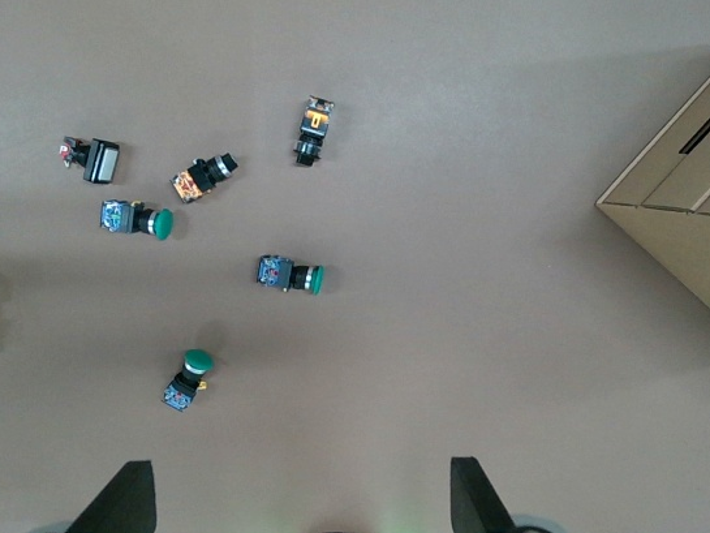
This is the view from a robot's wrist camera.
Quick one: depth of point (255, 28)? (Unit: inches) Round it.

I'd say 23 inches.

Distance of point (113, 348) from the lens? (Unit: inches) Round it.

26 inches.

How far is point (12, 441) from where the picture was taken? (Unit: inches) Round it.

It's 26 inches away.

Estimate the camera's range to point (392, 280). (Unit: inches) Round it.

25 inches.

How far apart, point to point, are point (12, 441) and point (392, 280)? (Unit: inches) Round it.

Around 23 inches, point to point.

Check: point (693, 407) nearer than 60 inches to camera? Return a boolean.

true

